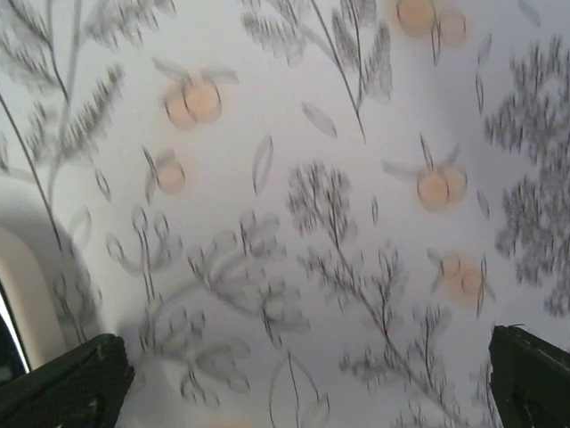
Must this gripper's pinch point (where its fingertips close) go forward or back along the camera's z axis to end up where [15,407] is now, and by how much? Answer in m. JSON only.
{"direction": "back", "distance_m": 0.029}

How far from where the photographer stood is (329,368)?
0.106 m

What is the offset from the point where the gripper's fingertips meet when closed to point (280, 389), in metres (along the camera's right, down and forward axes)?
(-0.008, 0.014, 0.010)

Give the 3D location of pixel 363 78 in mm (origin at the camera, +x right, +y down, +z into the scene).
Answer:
(21, -35, 99)

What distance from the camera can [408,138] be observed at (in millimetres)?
102

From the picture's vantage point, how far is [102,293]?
9.7cm

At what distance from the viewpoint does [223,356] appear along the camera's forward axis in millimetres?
102

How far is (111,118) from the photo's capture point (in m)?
0.093

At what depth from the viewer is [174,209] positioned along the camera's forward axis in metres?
0.097

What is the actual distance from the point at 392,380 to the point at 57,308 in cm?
9.2

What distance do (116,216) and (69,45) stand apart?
4.1 cm

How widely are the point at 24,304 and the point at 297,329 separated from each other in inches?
2.52

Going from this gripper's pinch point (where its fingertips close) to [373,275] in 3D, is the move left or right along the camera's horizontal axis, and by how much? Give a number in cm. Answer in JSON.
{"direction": "right", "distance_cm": 1.8}

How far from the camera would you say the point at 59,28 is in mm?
90

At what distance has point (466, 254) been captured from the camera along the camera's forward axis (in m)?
0.107

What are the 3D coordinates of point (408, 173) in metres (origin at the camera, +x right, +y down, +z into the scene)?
(0.034, -0.011, 0.103)

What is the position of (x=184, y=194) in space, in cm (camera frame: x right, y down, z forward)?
(-2.5, -0.5, 9.7)

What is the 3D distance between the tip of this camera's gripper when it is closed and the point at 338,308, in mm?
16

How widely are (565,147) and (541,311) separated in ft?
0.163

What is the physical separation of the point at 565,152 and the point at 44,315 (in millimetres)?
145

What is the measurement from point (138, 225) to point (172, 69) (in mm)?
39

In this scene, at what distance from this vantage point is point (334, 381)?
0.350 feet
